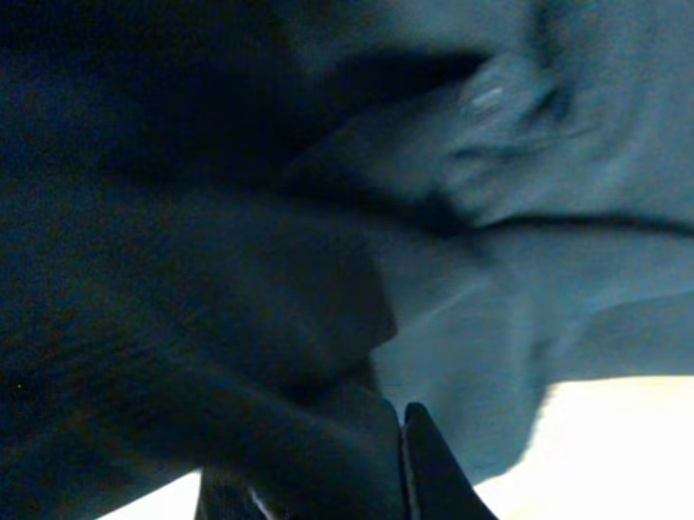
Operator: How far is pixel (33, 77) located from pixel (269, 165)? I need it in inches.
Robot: Approximately 2.0 inches.
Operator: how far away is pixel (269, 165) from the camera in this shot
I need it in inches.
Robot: Roughly 4.9 inches.
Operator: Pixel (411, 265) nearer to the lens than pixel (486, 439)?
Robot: yes
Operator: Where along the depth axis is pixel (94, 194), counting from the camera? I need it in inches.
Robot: Pixel (94, 194) sits about 4.1 inches away.
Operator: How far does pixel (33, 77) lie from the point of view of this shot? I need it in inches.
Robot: 3.9 inches, roughly.
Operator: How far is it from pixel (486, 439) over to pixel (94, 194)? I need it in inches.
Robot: The distance is about 6.1 inches.
